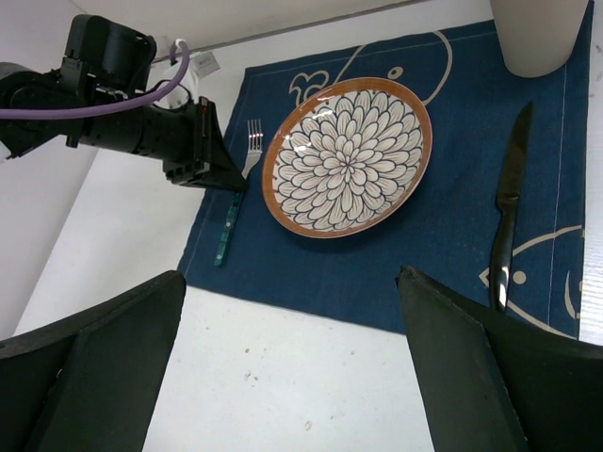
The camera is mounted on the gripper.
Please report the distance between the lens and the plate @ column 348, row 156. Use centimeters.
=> 44.6 cm.
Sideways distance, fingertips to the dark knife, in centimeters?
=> Right: 19.6 cm.
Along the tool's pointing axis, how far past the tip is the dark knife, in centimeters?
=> 15.2 cm.
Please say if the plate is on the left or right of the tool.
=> Right.
